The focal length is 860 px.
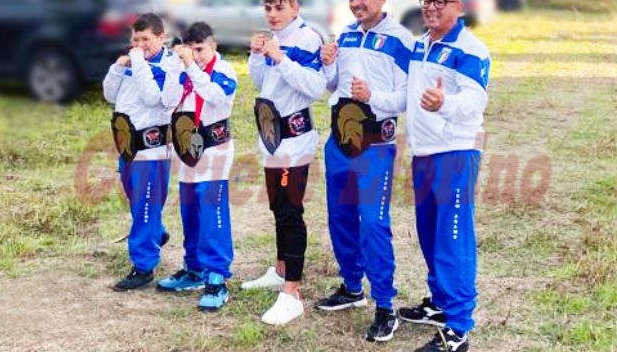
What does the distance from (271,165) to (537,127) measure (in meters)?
5.33

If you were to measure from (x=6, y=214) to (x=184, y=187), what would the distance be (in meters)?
2.18

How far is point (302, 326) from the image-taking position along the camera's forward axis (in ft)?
14.0

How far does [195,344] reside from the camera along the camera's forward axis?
4.02 metres

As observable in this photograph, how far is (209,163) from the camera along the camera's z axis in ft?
14.4

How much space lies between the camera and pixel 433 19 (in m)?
3.65

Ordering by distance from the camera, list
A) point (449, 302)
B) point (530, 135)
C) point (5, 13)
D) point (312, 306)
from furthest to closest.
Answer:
1. point (530, 135)
2. point (312, 306)
3. point (449, 302)
4. point (5, 13)

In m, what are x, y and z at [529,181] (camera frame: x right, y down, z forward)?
(1.82, 0.05, 7.05)

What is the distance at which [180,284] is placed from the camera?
4763mm

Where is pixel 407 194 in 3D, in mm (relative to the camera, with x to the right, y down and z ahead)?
(780, 146, 6741)

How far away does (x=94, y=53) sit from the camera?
2.31 m

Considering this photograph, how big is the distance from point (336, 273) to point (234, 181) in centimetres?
233

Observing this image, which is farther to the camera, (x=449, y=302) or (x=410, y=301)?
(x=410, y=301)

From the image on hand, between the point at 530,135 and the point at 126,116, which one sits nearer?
the point at 126,116

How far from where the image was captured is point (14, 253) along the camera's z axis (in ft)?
17.5

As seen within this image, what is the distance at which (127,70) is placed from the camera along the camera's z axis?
175 inches

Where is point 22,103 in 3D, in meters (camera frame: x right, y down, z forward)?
(-0.76, -0.19, 2.26)

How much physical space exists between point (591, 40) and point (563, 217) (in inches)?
215

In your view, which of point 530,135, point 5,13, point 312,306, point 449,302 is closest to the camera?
point 5,13

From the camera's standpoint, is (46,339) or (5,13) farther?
(46,339)

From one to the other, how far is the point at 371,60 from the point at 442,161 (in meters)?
0.59

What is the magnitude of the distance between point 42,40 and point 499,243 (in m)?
4.08

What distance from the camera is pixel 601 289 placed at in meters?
4.64
